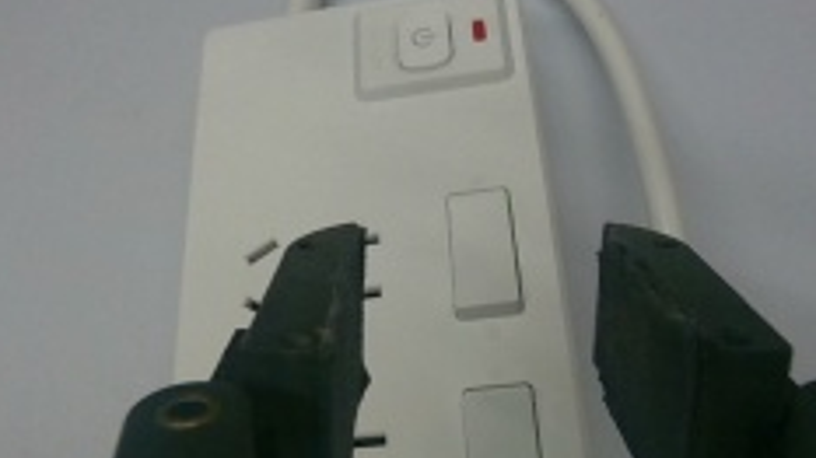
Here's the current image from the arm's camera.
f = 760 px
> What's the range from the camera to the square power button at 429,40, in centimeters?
19.0 cm
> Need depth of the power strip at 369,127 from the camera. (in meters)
0.184 m
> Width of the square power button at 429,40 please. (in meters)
0.037 m
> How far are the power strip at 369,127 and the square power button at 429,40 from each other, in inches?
1.1 in
